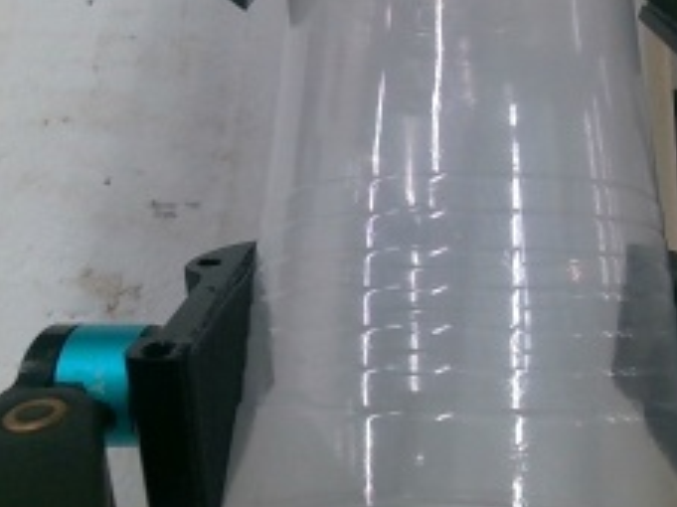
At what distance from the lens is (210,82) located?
0.755ft

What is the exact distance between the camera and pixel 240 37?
235 millimetres

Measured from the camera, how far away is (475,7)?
0.281ft

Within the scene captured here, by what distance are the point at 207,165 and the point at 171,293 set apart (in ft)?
0.147

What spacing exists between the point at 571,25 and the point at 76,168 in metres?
0.179

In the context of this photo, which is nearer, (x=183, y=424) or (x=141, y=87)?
(x=183, y=424)

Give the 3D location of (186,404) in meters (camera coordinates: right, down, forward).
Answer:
(-0.017, 0.017, 0.075)

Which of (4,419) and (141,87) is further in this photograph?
(141,87)

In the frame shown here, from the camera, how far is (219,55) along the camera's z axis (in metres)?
0.233

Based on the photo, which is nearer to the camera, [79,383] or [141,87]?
[79,383]

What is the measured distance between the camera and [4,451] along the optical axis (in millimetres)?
65

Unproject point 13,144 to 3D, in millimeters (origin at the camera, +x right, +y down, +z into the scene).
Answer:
(-107, -36, 225)

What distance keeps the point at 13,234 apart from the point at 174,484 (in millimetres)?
165

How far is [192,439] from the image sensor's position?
7.7 centimetres

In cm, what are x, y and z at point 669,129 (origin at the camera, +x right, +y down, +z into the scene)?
(11.8, -4.4, 22.4)

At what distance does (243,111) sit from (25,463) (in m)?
0.177

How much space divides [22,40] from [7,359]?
0.111 m

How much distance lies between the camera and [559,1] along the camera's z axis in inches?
3.41

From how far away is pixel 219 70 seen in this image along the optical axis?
0.759ft

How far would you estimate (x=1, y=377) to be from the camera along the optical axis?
203 millimetres

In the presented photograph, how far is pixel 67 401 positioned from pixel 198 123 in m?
0.165
